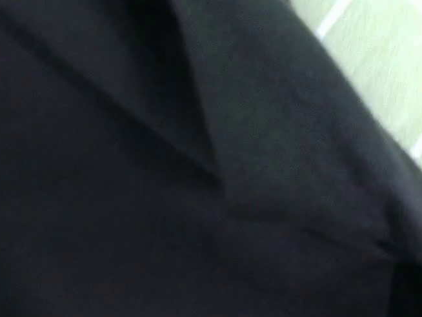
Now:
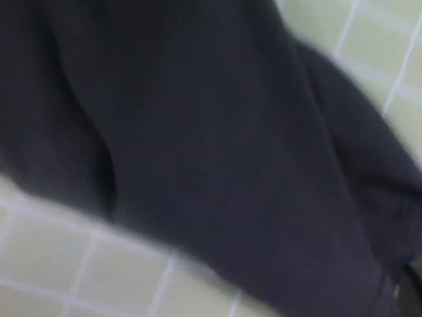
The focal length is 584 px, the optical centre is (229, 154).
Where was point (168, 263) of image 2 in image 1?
out of view
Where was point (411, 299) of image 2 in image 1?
on the gripper
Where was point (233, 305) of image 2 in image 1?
out of view
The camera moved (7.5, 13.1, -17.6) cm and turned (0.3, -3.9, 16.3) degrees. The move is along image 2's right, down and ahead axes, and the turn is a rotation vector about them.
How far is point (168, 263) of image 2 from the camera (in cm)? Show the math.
Same point in image 1: out of view, so can't triangulate
Estimated depth ≈ 35.5 cm
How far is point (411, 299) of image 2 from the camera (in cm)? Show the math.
Same point in image 1: it moves with the camera, so can't triangulate
Estimated depth ≈ 9.7 cm
